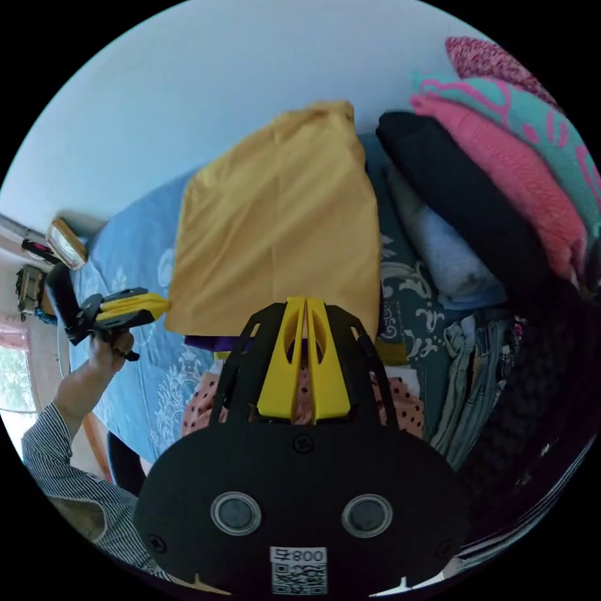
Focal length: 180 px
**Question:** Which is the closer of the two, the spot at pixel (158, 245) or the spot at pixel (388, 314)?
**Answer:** spot at pixel (388, 314)

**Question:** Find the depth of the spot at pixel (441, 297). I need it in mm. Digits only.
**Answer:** 327

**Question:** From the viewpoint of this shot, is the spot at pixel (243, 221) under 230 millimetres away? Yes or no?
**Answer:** no

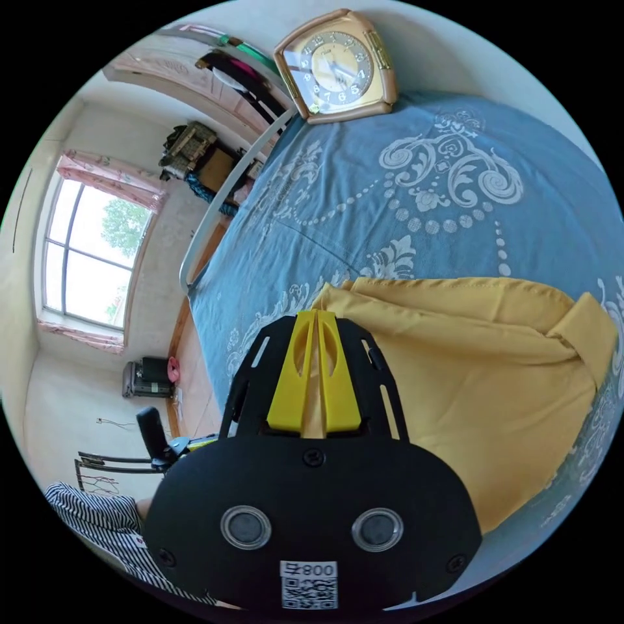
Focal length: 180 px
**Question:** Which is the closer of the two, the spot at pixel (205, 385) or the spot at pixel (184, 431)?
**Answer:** spot at pixel (205, 385)

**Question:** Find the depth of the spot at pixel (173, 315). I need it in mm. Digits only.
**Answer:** 3510

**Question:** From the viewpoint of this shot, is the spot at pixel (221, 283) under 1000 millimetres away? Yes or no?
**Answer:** yes

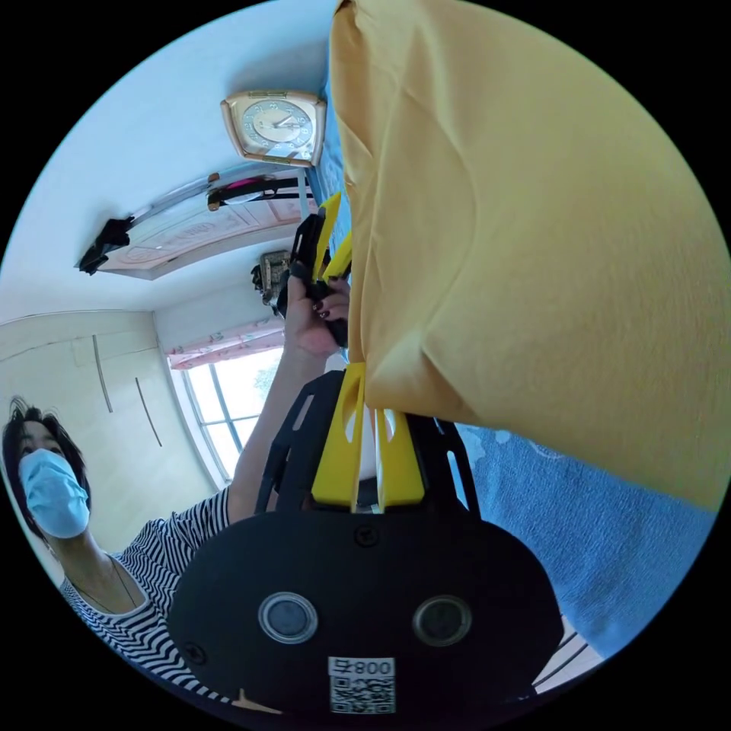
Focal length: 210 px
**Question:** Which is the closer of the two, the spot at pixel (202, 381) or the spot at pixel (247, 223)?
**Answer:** spot at pixel (247, 223)

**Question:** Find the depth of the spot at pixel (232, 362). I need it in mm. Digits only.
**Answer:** 3722

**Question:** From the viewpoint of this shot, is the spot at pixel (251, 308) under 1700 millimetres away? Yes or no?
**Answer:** no

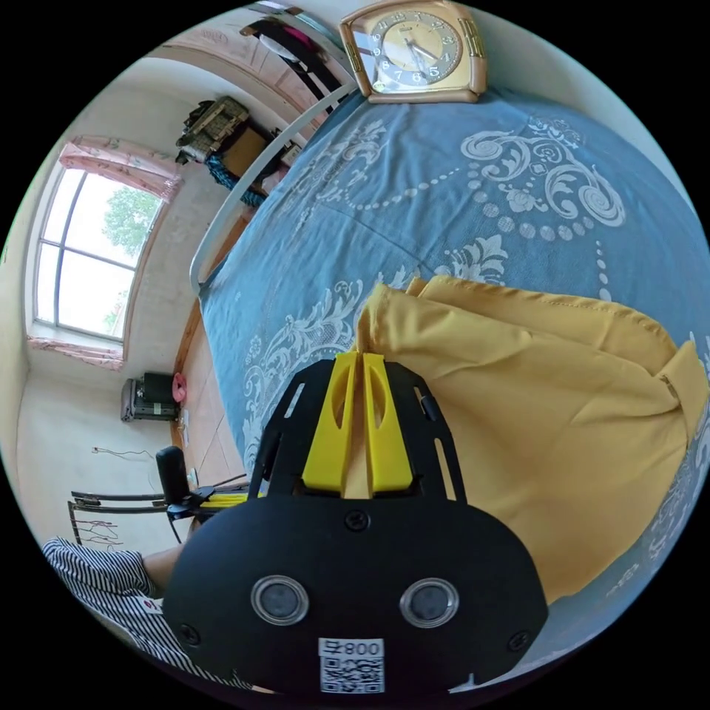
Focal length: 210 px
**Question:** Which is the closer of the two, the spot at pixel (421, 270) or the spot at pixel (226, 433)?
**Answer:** spot at pixel (421, 270)

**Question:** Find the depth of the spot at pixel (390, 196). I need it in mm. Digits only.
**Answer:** 328

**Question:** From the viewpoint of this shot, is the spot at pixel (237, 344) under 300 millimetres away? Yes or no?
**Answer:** no

